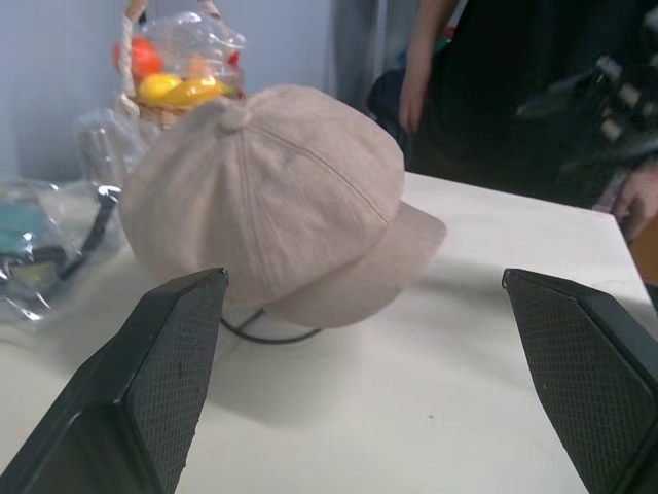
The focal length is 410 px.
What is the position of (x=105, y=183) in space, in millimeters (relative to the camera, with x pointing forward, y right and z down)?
(571, -319, -94)

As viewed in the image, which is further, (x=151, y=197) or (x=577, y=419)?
(x=151, y=197)

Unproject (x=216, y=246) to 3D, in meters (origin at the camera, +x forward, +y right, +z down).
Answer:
(0.257, -0.072, -0.002)

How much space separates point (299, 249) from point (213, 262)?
0.057m

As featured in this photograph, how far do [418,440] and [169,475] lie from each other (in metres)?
0.266

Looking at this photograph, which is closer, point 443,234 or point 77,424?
point 77,424

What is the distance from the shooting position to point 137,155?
579 mm

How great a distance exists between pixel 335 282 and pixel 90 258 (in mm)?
315

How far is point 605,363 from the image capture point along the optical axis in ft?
0.220

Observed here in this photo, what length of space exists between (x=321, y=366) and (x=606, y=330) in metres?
0.294

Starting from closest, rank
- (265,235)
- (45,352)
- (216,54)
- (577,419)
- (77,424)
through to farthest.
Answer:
(77,424) → (577,419) → (265,235) → (45,352) → (216,54)

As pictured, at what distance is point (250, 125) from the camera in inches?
10.77

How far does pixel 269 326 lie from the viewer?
376 millimetres

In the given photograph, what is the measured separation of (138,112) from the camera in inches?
24.41

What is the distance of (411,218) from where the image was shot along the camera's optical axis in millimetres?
295

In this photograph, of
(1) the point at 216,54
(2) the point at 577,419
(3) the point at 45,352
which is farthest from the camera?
(1) the point at 216,54

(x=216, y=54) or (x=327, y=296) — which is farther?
(x=216, y=54)

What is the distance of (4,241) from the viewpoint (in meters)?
0.385

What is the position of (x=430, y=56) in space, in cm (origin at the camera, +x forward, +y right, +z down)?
(95.1, 23.7, -45.9)

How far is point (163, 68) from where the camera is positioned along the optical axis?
2.111ft

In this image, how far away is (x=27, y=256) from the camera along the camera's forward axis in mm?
380

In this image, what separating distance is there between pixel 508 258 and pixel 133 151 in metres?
0.532

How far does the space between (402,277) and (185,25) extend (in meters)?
0.590
